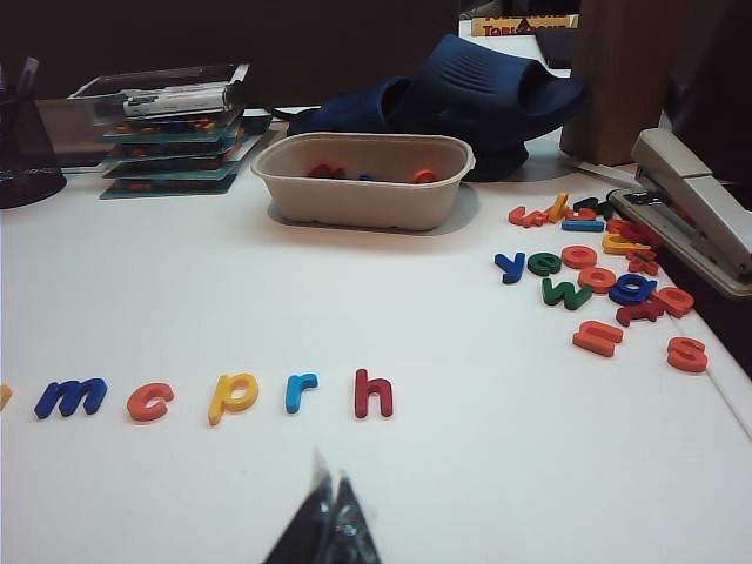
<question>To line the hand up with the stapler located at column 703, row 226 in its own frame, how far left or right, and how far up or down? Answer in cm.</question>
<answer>right by 22.3 / down by 7.9</answer>
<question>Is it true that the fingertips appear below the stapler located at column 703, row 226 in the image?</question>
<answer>yes</answer>
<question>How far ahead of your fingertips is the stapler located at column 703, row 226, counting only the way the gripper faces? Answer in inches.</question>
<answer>10.9</answer>
